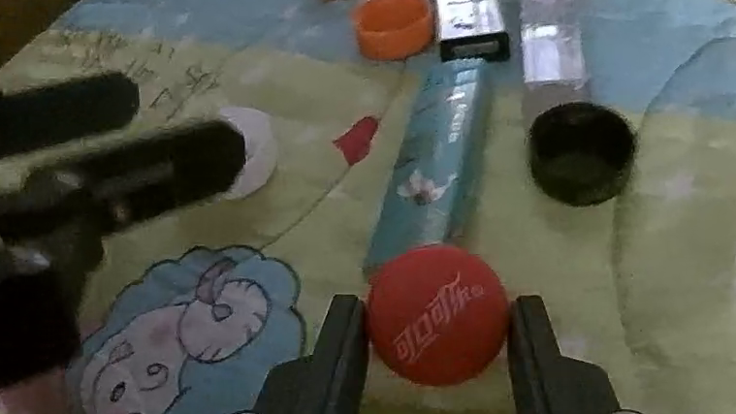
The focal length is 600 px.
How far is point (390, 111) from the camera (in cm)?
19.7
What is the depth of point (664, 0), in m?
0.222
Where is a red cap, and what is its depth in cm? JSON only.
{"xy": [433, 305], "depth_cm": 11.4}
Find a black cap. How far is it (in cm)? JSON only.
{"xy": [579, 143], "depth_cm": 16.5}
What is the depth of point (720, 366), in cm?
12.1
